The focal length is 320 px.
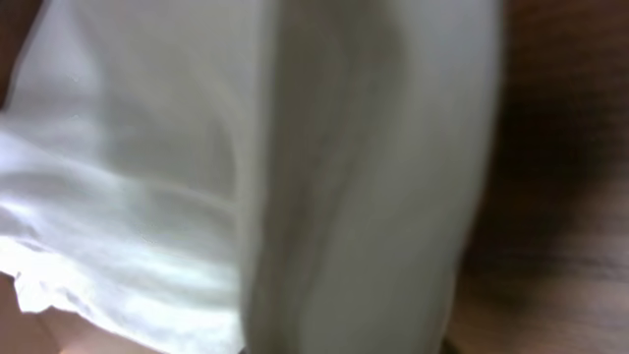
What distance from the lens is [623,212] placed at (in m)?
0.051

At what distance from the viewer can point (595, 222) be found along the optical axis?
0.179ft

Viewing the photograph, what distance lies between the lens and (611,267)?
5.6 centimetres

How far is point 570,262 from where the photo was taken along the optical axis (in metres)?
0.060
